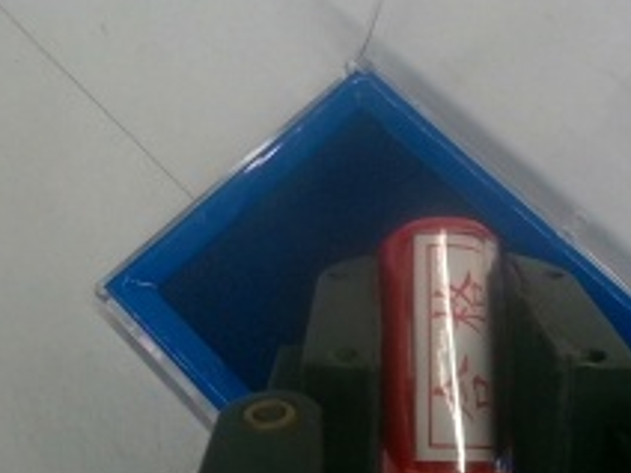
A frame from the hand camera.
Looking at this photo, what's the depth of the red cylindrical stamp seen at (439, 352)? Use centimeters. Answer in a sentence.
The distance from the camera to the red cylindrical stamp seen at (439, 352) is 8.7 cm.
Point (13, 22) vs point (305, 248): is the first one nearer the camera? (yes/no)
No.
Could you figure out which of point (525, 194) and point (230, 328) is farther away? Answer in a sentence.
Comparing point (525, 194) with point (230, 328), the object at greater depth is point (525, 194).
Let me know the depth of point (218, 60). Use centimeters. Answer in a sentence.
Point (218, 60) is at a depth of 18.9 cm.
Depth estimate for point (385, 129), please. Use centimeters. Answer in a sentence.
Along the camera's viewing axis, point (385, 129) is 16.1 cm out.
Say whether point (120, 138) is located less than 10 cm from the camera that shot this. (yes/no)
No.
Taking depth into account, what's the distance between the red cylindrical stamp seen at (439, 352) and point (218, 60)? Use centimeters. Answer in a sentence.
The actual distance between the red cylindrical stamp seen at (439, 352) and point (218, 60) is close to 12.9 cm.
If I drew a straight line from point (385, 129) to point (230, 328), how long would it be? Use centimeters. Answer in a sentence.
The direct distance between point (385, 129) and point (230, 328) works out to 6.1 cm.
